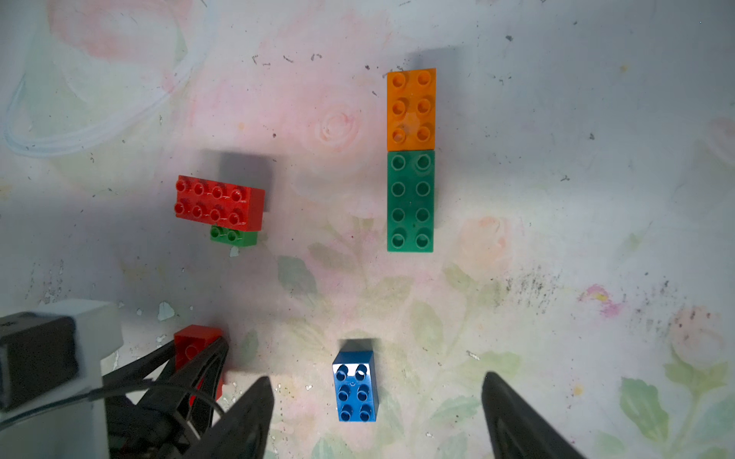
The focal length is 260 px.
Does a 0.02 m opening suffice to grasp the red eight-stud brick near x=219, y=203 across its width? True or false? false
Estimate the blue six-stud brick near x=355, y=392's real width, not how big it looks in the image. about 0.035 m
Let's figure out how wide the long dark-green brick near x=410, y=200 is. about 0.031 m
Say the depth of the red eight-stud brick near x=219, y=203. about 0.200 m
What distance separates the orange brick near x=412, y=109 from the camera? about 0.171 m
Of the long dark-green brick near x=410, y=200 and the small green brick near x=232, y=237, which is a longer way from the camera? the small green brick
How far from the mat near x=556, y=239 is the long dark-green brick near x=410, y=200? about 0.120 m
